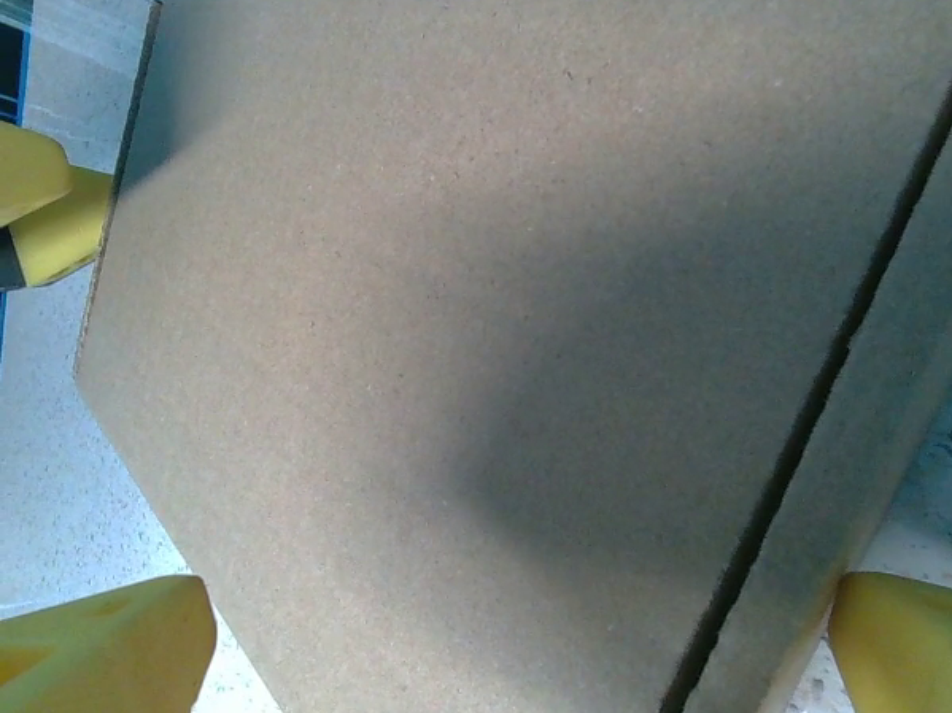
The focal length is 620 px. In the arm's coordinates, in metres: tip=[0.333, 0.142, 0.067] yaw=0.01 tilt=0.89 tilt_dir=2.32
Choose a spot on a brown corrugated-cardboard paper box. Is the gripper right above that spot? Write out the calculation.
Brown corrugated-cardboard paper box: at (506, 302)
Going straight down, the gripper lands at: (552, 598)
Offset right in the picture ≈ -0.007 m
Offset up in the picture ≈ 0.050 m
Picture right, in the arm's axes = (cos(yaw), sin(yaw)) = (cos(0.01), sin(0.01)) = (1.000, 0.010)
Picture up, in the arm's axes = (-sin(yaw), cos(yaw)) = (-0.010, 1.000)
Move = offset right · picture right + offset up · picture up = -0.007 · (1.000, 0.010) + 0.050 · (-0.010, 1.000) = (-0.007, 0.050) m
New position = tip + move = (0.333, 0.142) + (-0.007, 0.050) = (0.326, 0.192) m
Length of the move = √((-0.007)² + 0.050²) = 0.050 m
Lined up (within 0.02 m)? 0.050 ≥ 0.02, so no
